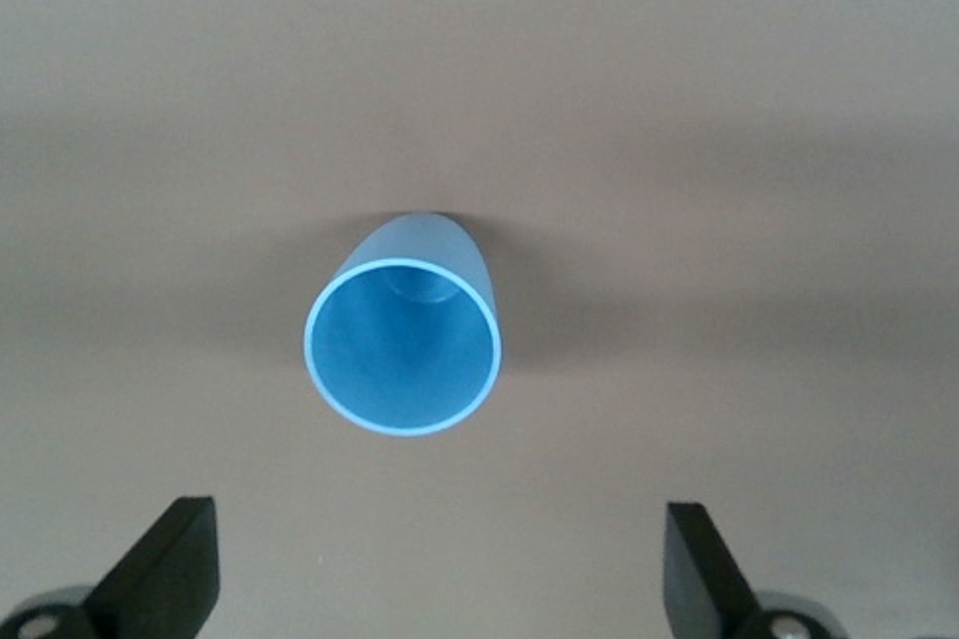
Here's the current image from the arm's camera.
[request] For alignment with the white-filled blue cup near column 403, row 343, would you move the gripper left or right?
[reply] left
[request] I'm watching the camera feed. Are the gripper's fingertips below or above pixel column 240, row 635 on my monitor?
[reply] above
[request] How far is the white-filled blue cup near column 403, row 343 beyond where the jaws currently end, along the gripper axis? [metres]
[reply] 0.213 m
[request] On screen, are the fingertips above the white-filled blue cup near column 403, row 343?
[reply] no
